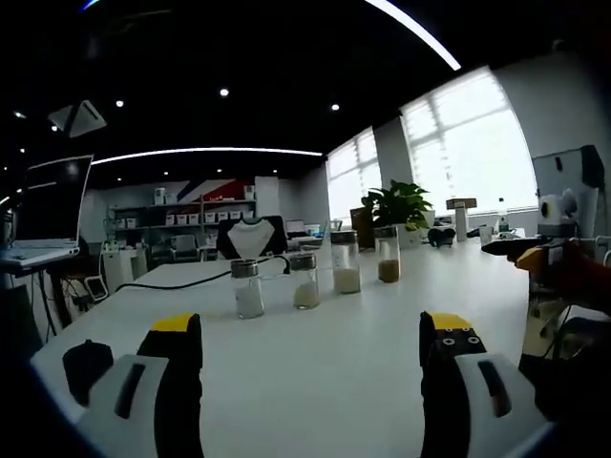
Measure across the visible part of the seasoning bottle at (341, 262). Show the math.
True size ≈ 5.0 cm
Edge pixels: (332, 263), (358, 261)
Apparent size = √((358 − 332)² + (263 − 261)²) = 26 px
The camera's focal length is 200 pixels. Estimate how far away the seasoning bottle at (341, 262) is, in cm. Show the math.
Depth = focal length × true size ÷ apparent size = 200 × 5.0 ÷ 26 = 38.5 cm
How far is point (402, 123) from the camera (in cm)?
250.5
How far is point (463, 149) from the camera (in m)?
1.750
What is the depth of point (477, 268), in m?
0.371
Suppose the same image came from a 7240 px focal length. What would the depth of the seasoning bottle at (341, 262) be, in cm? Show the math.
Depth = focal length × true size ÷ apparent size = 7240 × 5.0 ÷ 26 = 1392.3 cm
